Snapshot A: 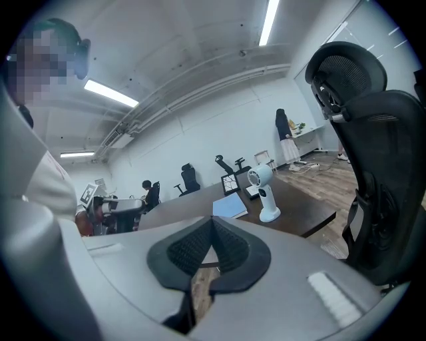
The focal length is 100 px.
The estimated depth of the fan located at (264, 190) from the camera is 0.26 meters.
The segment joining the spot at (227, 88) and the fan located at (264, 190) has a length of 3.38 meters.
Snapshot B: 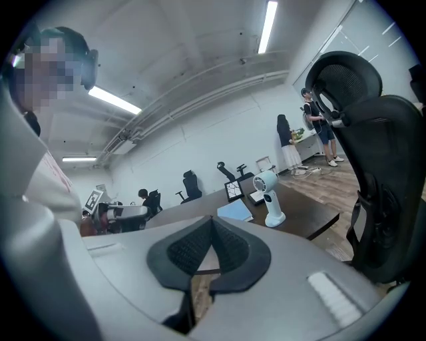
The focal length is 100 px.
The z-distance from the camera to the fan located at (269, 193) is 0.27 meters.
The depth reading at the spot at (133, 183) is 3.43 meters.
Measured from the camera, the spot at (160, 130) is 3.13 meters away.
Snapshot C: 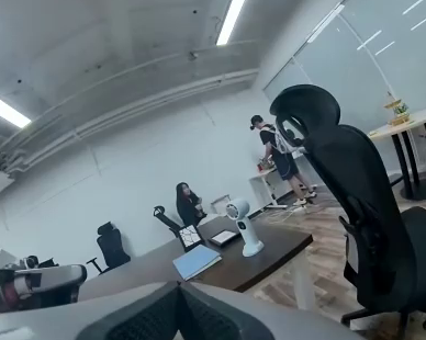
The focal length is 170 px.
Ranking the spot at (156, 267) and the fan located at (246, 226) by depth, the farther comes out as the spot at (156, 267).
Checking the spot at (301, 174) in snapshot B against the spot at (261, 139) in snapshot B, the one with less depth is the spot at (301, 174) in snapshot B.
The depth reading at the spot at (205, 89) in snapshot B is 2.69 meters.
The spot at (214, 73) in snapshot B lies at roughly 2.24 meters from the camera.
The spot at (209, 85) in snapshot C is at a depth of 3.20 meters.
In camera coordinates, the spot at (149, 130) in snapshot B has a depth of 2.61 meters.
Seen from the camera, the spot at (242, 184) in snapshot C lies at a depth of 3.36 meters.
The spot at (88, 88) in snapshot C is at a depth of 1.92 meters.
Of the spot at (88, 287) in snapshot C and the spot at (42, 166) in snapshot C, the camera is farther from the spot at (42, 166) in snapshot C.
